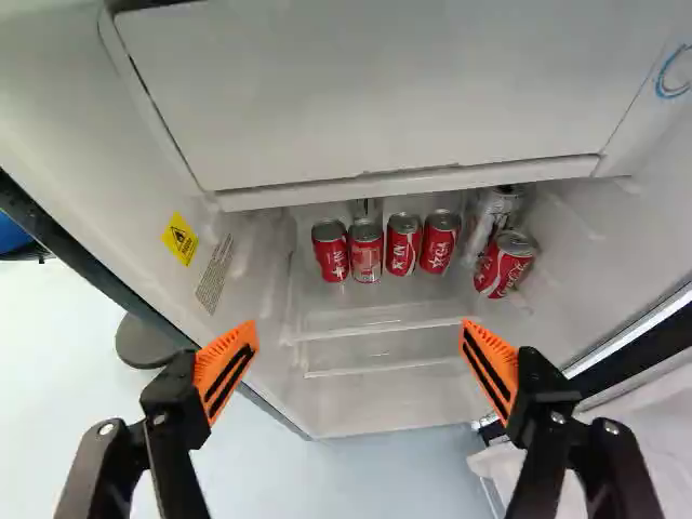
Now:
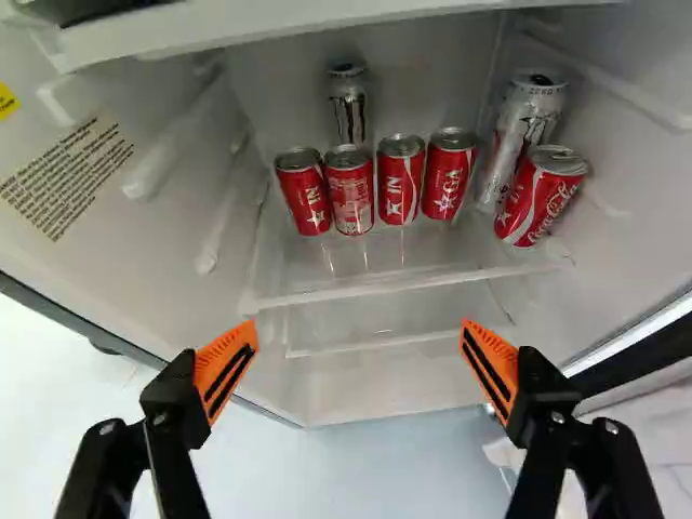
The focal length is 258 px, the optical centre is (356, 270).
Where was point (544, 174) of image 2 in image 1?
[505, 254]
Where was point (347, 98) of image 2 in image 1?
hidden
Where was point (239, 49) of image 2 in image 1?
hidden
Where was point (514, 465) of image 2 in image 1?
[493, 475]
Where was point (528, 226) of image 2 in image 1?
[497, 285]
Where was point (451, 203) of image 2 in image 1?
[441, 262]
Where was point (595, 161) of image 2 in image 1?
[543, 245]
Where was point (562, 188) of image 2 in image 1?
[518, 264]
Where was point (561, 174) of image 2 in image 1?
[516, 256]
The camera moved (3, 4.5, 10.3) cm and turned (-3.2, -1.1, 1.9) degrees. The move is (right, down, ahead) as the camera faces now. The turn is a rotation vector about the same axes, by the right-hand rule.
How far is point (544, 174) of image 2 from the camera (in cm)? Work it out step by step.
Match in image 1: (505, 254)
Lens distortion: small
Without the rotation = (505, 254) rotated by (3.2, 1.1, -1.9) degrees = (512, 234)
Disparity in y = 234 - 174 = 60 px
Pixels from centre = 234 - 270 = -36 px
Depth = (focal length × move down - pixels from centre × move ahead) / disparity = (258 × 4.5 - (-36) × 10.3) / 60 = (1161 - (-370.8)) / 60 = 1531.8 / 60 = 25.5 cm
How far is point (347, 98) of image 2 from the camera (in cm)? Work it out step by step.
Match in image 1: hidden, so can't triangulate
Depth by eye ≈ 33.2 cm
